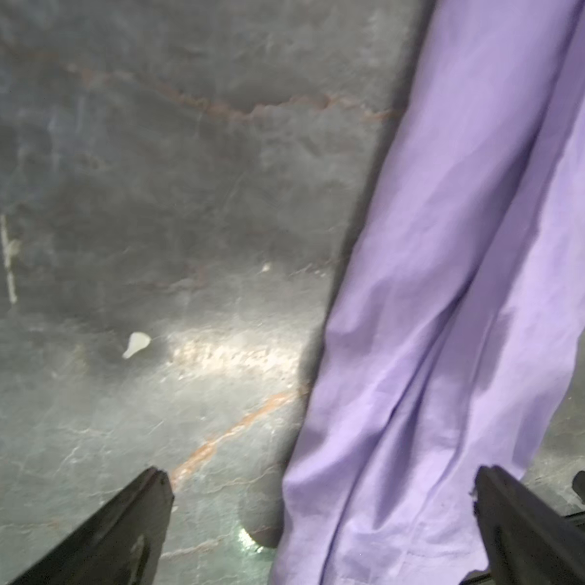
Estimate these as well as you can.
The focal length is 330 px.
Prompt: the depth at the purple fabric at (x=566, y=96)? In centimeters, please. Return JSON.
Response: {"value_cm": 13.5}

Prompt: Given the wrist camera frame, should the end effector be moved up or down to point directly at the purple fabric? Return JSON.
Response: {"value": "up"}

Prompt: Is the purple fabric leftward or rightward of the gripper? Return JSON.
Response: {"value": "right"}

